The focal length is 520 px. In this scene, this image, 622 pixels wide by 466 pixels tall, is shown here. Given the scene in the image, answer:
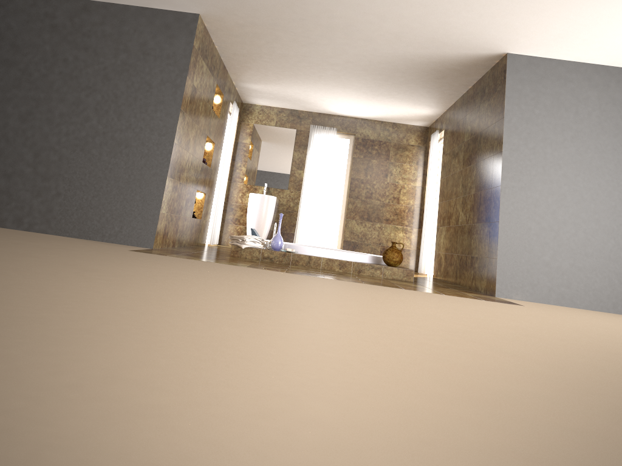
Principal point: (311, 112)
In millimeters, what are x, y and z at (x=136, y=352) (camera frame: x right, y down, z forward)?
(-393, 542, 1186)

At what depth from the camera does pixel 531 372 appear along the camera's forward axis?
1585 mm

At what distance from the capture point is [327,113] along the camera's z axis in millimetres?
9379

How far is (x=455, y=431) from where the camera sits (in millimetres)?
943

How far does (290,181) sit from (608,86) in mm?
5205

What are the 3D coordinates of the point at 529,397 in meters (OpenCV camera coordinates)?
(0.53, 0.69, 1.27)

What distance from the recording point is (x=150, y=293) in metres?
2.12

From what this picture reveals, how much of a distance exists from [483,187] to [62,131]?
453 cm

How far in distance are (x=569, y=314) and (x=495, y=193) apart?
1.50 metres

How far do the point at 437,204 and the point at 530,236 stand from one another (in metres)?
3.61

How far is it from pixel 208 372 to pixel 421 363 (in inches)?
26.8

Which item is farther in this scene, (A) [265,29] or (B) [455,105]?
(B) [455,105]

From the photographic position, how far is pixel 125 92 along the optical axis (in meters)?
5.50

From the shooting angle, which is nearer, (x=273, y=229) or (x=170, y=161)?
(x=170, y=161)

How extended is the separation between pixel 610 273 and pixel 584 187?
843 mm

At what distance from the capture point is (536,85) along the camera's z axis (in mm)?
5525

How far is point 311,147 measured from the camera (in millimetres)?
9207

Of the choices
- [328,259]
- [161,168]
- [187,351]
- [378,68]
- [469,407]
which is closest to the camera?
[469,407]

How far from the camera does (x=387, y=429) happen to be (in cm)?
90

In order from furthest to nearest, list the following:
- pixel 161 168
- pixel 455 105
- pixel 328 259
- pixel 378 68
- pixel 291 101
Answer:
pixel 291 101 → pixel 455 105 → pixel 378 68 → pixel 328 259 → pixel 161 168

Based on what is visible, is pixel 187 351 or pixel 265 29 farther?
pixel 265 29

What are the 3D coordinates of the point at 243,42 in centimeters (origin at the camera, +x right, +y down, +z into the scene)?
(-82, -86, 639)

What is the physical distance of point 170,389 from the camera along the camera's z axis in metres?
0.96
